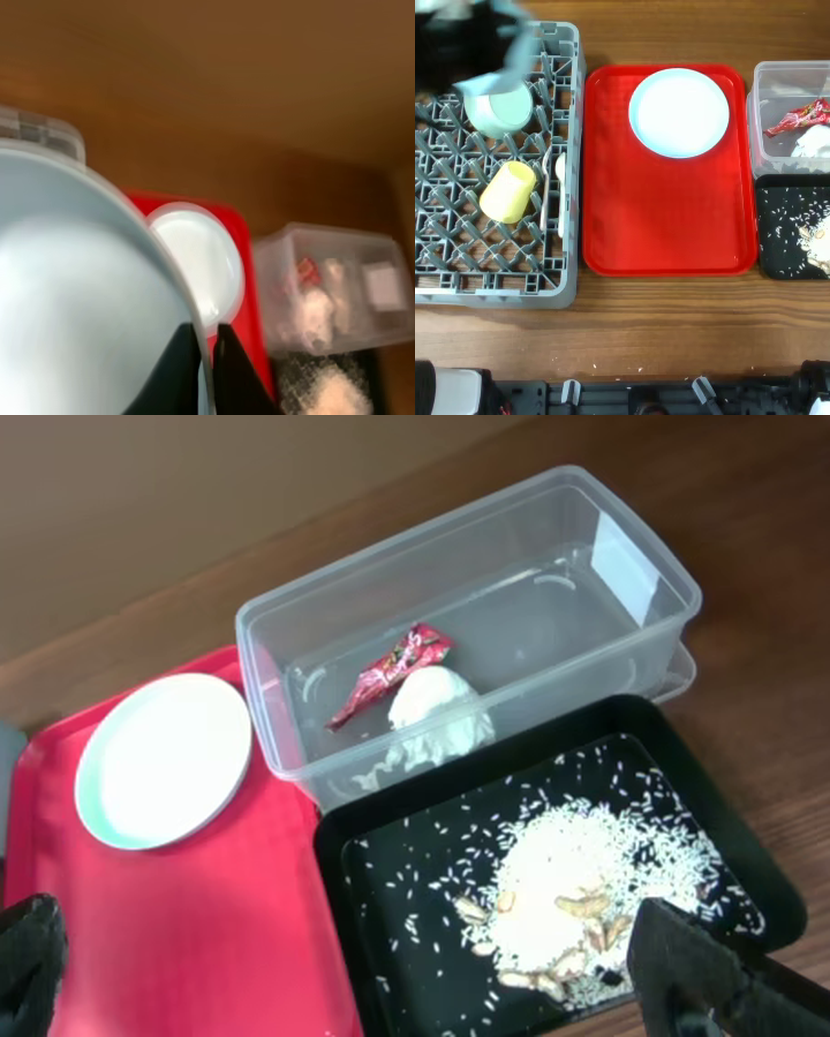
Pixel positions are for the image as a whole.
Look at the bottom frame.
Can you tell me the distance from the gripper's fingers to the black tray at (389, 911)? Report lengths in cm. 35.7 centimeters
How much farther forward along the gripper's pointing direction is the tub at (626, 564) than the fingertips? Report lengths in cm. 39.4 centimeters
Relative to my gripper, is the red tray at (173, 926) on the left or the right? left
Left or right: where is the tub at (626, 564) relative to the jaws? right
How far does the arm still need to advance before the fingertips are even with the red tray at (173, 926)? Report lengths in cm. 28.7 centimeters
